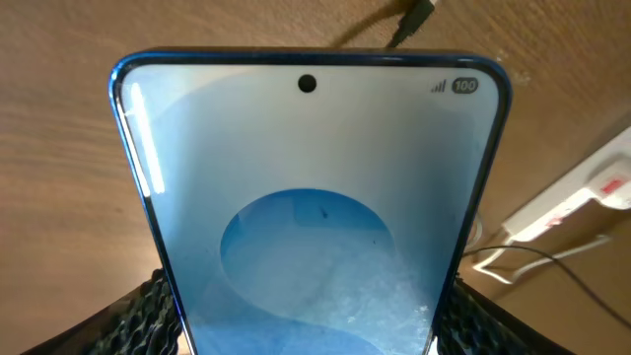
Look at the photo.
Robot, how far are your fingertips from the phone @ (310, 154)?
A) 4.7 cm
B) 2.4 cm
=> A)
